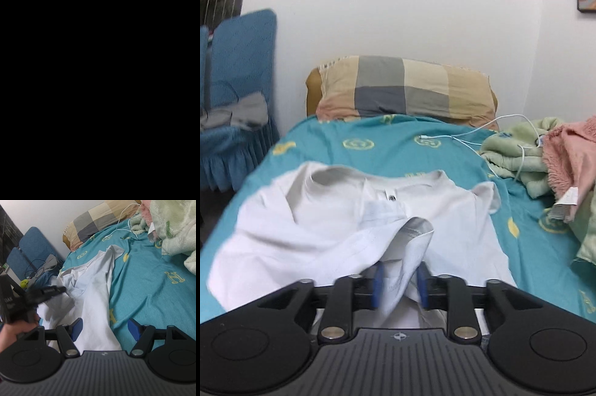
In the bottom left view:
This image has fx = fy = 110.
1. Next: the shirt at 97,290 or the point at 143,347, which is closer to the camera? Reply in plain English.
It's the point at 143,347.
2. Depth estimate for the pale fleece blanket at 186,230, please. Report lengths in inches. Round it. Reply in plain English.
Maybe 4 in.
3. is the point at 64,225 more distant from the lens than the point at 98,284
Yes
